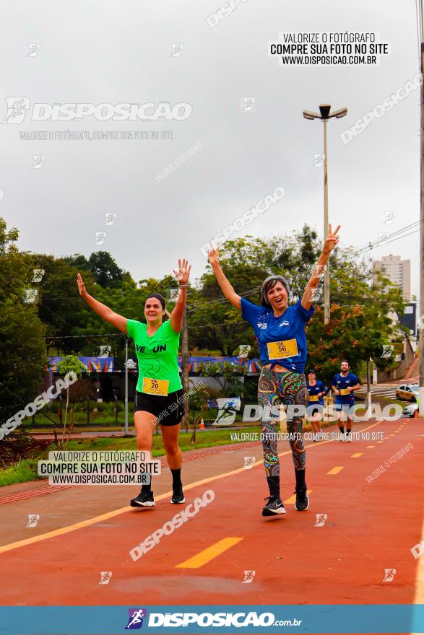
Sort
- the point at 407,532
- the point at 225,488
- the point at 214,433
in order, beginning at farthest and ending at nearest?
1. the point at 214,433
2. the point at 225,488
3. the point at 407,532

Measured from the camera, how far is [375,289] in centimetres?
5088

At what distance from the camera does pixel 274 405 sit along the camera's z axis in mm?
7367

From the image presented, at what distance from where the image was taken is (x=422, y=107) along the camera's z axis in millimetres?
34281

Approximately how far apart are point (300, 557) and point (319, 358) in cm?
3598

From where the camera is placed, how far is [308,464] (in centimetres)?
1270

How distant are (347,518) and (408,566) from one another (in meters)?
2.05

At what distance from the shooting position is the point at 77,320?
70.1 m

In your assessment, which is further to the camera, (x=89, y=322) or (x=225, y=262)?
(x=89, y=322)

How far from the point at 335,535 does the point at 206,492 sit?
296cm

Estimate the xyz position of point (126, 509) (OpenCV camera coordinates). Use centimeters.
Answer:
(-84, 189, 779)

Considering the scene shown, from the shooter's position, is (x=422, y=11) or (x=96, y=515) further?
(x=422, y=11)

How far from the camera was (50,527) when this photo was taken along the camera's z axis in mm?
6855

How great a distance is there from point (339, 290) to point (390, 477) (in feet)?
138

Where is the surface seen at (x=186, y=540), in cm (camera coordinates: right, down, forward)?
(-19, 171, 608)

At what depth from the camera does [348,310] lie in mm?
42594

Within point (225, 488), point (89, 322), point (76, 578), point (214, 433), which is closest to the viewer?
point (76, 578)

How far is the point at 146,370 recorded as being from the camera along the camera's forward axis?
796cm

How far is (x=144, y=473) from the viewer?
7789 mm

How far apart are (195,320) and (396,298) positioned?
16.1 metres

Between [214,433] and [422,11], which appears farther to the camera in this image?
[214,433]

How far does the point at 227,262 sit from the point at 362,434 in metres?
33.8

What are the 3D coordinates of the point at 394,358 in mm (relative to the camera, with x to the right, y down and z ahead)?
(10033, 2249, 43844)
